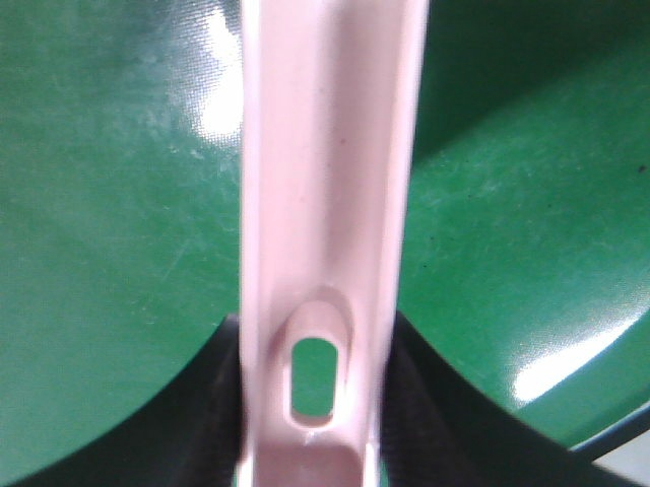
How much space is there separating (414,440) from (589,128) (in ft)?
0.444

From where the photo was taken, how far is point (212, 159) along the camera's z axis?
18.5 cm

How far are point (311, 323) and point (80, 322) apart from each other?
178 millimetres

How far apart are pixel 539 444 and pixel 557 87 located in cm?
12.0

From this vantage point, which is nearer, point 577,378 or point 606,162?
point 606,162

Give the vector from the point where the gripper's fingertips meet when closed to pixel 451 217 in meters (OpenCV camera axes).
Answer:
(0.052, -0.031, 0.067)

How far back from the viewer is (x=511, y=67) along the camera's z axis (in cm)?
15.4

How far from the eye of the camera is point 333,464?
10.8 cm

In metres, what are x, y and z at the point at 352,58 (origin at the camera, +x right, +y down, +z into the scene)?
(0.009, -0.035, 0.108)

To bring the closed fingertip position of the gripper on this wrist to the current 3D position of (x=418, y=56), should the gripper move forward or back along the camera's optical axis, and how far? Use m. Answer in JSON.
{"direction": "forward", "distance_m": 0.034}

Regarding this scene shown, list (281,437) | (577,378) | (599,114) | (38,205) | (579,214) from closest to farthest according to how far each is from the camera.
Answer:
(281,437), (599,114), (579,214), (38,205), (577,378)

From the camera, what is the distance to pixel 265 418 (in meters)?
0.074

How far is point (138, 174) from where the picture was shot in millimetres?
192

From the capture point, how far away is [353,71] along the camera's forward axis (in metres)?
0.108

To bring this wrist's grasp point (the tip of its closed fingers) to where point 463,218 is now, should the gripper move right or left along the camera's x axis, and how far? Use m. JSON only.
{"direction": "right", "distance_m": 0.056}

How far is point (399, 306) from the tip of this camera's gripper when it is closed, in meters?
0.103

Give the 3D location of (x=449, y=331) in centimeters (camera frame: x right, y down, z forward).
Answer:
(6.0, 4.9, 22.1)

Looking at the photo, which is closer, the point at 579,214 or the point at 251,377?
the point at 251,377

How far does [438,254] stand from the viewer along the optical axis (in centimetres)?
19.8

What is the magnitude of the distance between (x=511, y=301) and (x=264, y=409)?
0.522ft

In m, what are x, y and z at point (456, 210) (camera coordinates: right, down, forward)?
(0.053, -0.004, 0.186)

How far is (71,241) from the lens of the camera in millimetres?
215

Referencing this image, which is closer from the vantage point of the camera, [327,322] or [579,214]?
[327,322]

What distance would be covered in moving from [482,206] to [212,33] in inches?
4.36

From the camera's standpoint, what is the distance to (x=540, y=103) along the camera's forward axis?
0.160m

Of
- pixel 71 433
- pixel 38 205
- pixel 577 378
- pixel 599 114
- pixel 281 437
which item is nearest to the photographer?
pixel 281 437

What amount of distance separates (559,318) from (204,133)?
161mm
